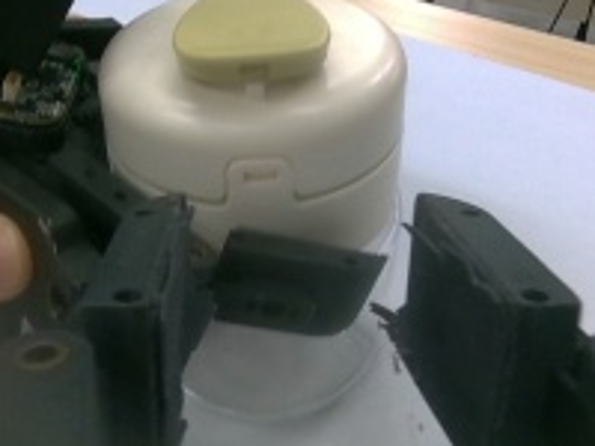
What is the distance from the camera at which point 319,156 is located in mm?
142

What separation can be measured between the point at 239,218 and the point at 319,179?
0.065ft

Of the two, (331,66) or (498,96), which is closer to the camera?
(331,66)

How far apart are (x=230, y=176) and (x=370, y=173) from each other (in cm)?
3.6

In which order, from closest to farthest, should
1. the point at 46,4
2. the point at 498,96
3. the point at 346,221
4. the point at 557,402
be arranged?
the point at 557,402, the point at 46,4, the point at 346,221, the point at 498,96

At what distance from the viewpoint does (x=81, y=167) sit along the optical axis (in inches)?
5.56

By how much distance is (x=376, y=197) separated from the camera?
161mm

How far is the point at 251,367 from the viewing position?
18.7 centimetres

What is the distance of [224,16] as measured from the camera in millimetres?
144

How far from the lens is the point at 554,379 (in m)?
0.077

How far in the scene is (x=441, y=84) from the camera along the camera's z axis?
370mm

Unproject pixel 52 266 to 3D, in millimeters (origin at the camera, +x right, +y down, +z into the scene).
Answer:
(-46, 8, 119)

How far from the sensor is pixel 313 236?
5.99 inches

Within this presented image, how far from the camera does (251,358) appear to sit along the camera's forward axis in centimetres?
18.5

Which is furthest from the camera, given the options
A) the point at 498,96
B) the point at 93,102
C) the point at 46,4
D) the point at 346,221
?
the point at 498,96

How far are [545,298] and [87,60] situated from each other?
154 millimetres

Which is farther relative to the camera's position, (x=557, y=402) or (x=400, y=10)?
(x=400, y=10)

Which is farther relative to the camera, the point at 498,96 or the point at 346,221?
the point at 498,96

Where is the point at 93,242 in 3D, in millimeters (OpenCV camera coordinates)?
(-44, 4, 136)

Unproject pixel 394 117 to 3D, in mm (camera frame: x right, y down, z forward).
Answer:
(23, -25, 157)

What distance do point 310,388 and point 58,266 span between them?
0.343 feet

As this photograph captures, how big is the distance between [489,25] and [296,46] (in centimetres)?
39.0

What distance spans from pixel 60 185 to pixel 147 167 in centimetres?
1.9
